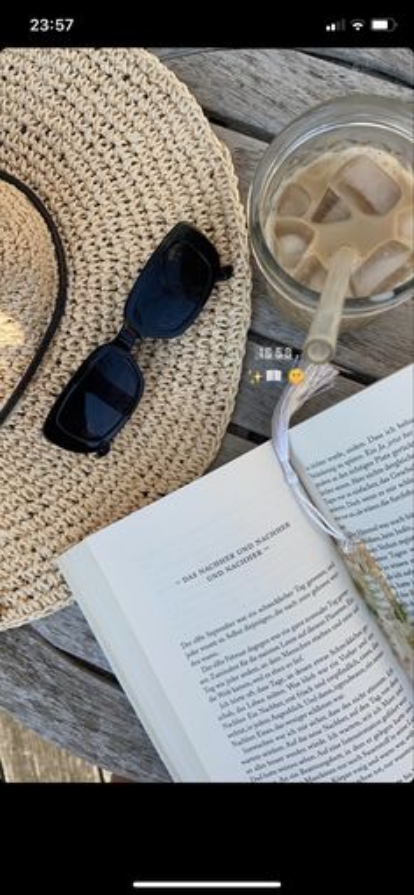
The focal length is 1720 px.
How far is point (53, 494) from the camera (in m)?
0.963
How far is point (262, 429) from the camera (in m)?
0.959
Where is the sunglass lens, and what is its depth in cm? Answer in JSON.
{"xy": [97, 399], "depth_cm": 93.9}
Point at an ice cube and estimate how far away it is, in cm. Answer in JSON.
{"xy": [367, 186], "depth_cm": 90.2}
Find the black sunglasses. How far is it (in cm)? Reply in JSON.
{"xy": [142, 318], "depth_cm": 93.4}
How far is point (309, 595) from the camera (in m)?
0.936
